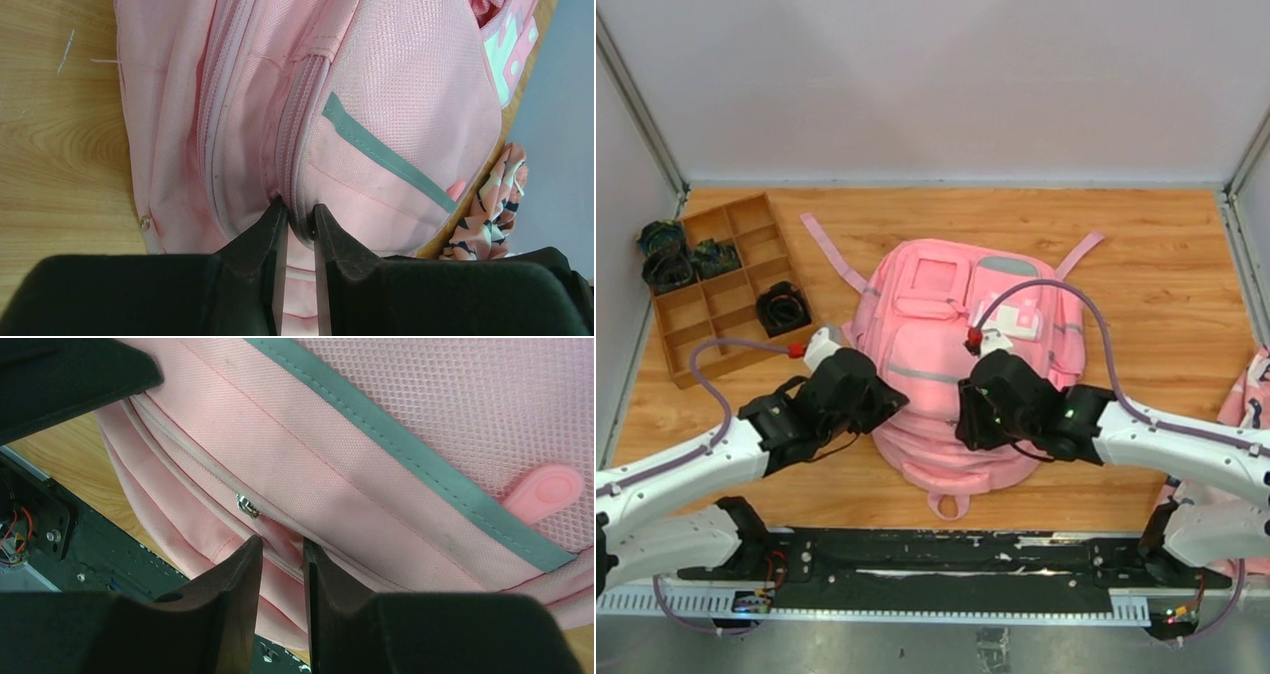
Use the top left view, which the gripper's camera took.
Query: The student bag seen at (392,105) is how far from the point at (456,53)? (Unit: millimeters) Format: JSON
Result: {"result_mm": 57}
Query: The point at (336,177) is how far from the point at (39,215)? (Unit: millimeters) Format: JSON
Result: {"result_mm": 155}
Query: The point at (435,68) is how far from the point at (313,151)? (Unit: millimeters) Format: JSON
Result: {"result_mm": 81}
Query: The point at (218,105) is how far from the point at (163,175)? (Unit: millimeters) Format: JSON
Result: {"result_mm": 38}
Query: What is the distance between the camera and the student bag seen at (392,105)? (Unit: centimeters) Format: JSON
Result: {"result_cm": 14.0}
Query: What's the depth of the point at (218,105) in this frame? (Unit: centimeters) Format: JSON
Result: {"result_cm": 10.6}
